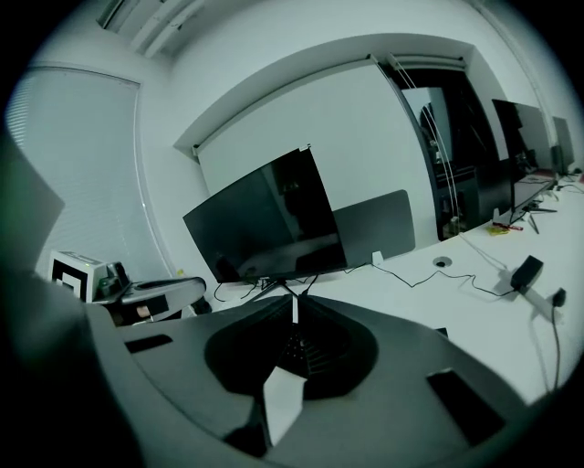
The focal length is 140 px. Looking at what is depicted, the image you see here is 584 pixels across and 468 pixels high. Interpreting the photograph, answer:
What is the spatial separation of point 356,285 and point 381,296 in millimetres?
103

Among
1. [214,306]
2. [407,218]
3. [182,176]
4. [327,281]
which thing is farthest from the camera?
[182,176]

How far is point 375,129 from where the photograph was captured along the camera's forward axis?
528 mm

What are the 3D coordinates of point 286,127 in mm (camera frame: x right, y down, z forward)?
(-43, -546, 638)

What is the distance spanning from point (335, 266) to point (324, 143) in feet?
1.906

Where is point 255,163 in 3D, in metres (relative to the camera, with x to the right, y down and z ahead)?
(-0.225, -0.385, 0.735)

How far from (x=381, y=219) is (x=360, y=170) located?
0.303 metres

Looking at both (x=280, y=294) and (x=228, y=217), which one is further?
(x=280, y=294)

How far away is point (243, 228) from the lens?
465 millimetres

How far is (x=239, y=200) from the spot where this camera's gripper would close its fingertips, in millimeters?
396

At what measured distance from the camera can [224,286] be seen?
2.643 feet

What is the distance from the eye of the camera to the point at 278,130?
0.651 m

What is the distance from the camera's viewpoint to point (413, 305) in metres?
0.261

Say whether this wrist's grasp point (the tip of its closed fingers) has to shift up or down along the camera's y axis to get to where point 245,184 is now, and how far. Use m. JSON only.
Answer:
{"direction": "up", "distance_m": 0.196}

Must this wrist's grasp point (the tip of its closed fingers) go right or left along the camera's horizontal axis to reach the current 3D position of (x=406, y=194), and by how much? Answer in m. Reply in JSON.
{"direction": "right", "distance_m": 0.393}

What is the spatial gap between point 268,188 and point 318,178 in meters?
0.146

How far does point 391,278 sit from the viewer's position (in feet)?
1.285

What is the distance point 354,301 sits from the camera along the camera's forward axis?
37.7 cm

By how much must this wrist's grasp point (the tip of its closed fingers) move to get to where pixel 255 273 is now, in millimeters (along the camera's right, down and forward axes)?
(-150, 121, 424)

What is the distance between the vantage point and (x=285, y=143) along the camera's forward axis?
0.665 metres

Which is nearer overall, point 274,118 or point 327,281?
point 327,281

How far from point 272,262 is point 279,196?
0.768 ft

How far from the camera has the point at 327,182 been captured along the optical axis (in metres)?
0.665

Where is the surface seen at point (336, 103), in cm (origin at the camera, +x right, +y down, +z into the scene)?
(21.2, -63.9, 53.9)

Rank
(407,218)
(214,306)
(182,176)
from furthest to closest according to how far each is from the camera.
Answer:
(182,176), (214,306), (407,218)

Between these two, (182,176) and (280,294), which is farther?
(182,176)

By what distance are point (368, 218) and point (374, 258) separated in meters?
0.160
